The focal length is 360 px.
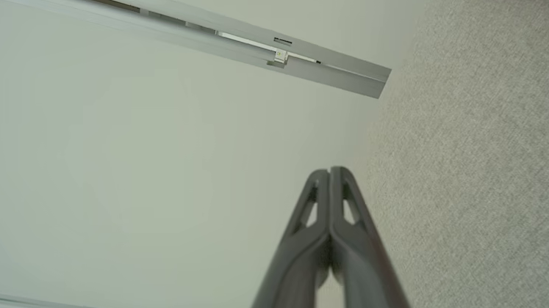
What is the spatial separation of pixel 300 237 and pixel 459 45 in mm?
257

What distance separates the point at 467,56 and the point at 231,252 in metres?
0.954

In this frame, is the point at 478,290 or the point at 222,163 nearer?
the point at 478,290

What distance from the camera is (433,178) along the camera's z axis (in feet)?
0.870

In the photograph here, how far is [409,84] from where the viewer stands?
13.80 inches

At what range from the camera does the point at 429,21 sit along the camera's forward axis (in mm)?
345

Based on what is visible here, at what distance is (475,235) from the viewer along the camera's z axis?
20.8 cm

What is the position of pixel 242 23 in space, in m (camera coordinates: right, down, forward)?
(-0.060, -0.250, 0.702)

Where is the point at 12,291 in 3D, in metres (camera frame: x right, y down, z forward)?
(-0.823, 0.436, 1.228)

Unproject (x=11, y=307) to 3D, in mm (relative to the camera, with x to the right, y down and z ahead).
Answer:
(-844, 497, 1250)

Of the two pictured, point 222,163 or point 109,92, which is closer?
point 109,92

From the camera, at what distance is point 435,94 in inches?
11.40

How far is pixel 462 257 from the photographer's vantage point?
0.705 ft

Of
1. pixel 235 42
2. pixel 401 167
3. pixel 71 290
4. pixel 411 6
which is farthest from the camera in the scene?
pixel 71 290

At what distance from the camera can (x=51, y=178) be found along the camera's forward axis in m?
0.949

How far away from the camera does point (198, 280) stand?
1178mm

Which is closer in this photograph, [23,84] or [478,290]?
[478,290]

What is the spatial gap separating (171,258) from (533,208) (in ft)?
3.541

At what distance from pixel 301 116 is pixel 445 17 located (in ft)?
1.712

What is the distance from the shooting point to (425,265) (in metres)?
0.251

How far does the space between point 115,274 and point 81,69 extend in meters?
0.676

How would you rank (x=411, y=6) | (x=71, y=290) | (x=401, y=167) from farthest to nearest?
1. (x=71, y=290)
2. (x=411, y=6)
3. (x=401, y=167)

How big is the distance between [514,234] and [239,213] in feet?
2.812
